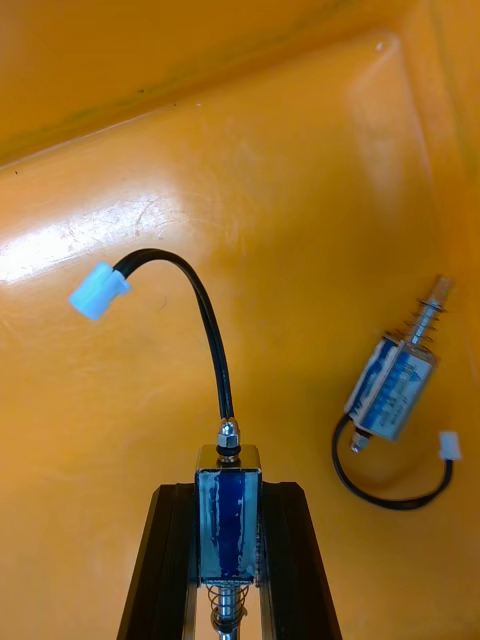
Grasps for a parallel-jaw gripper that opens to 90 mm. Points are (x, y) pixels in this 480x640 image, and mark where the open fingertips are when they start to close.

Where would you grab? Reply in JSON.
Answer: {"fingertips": [[396, 456], [465, 476]]}

